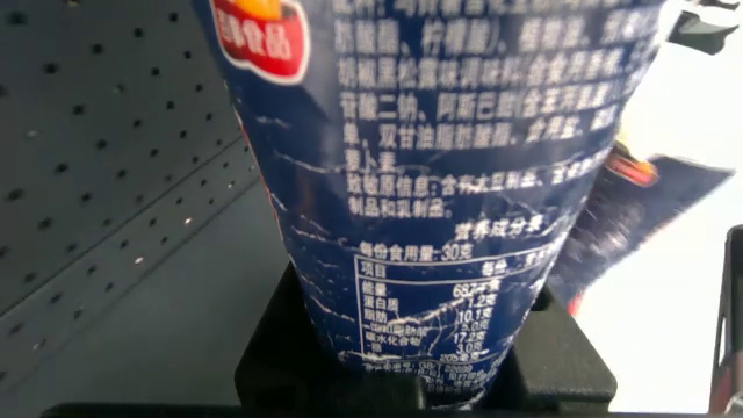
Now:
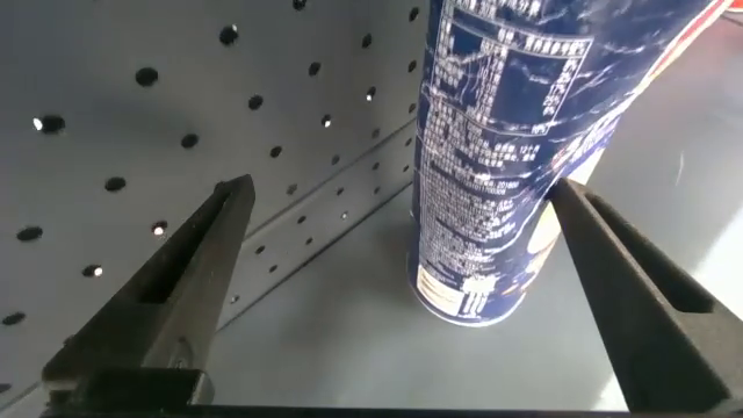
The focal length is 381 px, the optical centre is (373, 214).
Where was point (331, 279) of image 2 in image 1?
[184, 265]
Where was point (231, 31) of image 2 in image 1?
[79, 107]
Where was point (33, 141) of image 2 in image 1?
out of view
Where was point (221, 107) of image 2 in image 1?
[79, 148]
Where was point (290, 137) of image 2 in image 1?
[130, 164]
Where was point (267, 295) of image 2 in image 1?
[136, 285]
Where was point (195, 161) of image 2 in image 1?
[66, 181]
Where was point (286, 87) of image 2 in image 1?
[120, 134]
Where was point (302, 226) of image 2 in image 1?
[154, 229]
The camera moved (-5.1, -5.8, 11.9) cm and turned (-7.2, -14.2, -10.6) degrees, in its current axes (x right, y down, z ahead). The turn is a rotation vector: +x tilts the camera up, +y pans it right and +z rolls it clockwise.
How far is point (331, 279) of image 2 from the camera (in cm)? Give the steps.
In image 1: (184, 265)
Lens distortion: small
Corrected for the turn = (184, 265) rotated by (7.2, 14.2, 10.6) degrees = (290, 190)
Shift in y = 190 - 279 = -89 px
Pixels from centre = 190 - 214 = -24 px
Depth = (focal length * move down - pixels from centre * move ahead) / shift = (381 * (-5.8) - (-24) * 11.9) / (-89) = (-2209.8 - (-285.6)) / (-89) = -1924.2 / (-89) = 21.6 cm
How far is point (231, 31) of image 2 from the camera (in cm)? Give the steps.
In image 1: (79, 107)
Lens distortion: small
Corrected for the turn = (79, 107) rotated by (7.2, 14.2, 10.6) degrees = (223, 32)
Shift in x = 223 - 231 = -8 px, too small to triangulate
Estimated depth: about 10.9 cm
